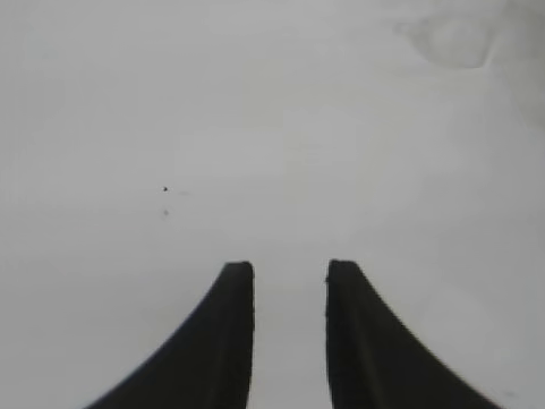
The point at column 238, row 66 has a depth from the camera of 18.0 in.
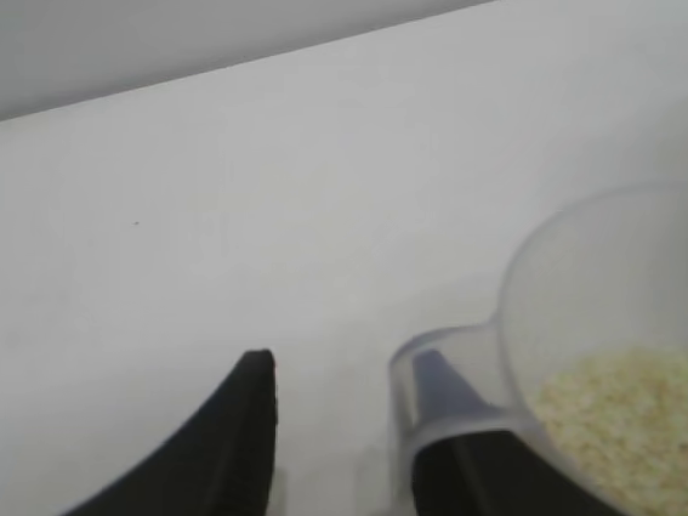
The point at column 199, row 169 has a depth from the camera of 10.8 in.
